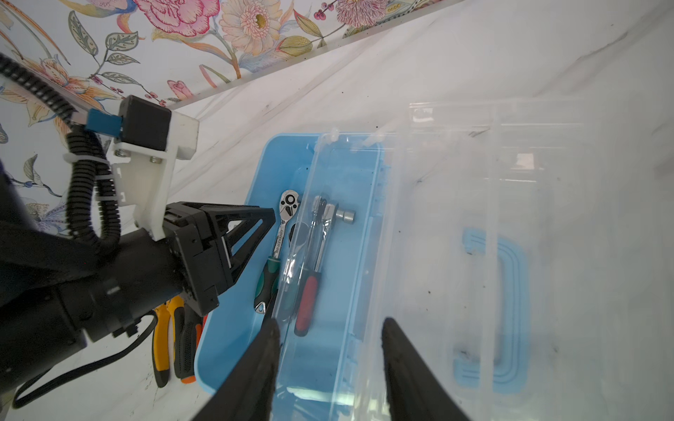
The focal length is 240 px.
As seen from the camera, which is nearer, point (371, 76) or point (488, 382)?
point (488, 382)

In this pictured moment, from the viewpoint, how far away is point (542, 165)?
9.57 inches

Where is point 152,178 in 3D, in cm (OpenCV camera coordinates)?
(-13.1, -1.4, 17.6)

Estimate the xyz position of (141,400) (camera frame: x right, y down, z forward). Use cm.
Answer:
(-26.2, 26.7, 33.2)

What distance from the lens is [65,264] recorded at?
5.06 inches

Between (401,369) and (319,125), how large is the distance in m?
0.35

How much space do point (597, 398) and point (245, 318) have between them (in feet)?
1.07

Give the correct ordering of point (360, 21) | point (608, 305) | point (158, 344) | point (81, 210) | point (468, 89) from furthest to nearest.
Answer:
point (360, 21) > point (158, 344) > point (468, 89) > point (608, 305) > point (81, 210)

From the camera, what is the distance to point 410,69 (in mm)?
345

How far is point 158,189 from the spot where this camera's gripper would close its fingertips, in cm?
15.1

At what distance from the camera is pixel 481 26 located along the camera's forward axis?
0.32 metres

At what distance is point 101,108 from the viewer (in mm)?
635

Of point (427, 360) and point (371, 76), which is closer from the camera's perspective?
point (427, 360)

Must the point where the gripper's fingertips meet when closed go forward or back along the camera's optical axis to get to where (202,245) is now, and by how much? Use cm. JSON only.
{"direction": "forward", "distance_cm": 8.0}

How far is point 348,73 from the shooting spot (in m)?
0.39

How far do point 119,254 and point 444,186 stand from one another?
0.30 m

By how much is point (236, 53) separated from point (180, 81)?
172 mm

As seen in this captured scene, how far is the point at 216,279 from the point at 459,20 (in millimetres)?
437

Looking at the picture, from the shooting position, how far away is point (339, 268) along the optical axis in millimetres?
286

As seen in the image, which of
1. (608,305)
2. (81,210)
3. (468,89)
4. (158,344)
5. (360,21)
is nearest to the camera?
(81,210)

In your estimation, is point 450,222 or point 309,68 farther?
point 309,68

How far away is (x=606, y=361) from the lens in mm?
184

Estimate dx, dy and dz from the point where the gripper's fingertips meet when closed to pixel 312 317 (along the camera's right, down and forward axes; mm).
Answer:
(-18, 81, 184)

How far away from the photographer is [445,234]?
255 mm

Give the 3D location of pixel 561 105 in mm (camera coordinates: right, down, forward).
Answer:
(254, -95, 255)

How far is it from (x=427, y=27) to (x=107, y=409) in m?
0.72

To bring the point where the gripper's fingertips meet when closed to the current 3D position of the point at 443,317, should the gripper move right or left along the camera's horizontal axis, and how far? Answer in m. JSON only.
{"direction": "right", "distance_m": 0.115}
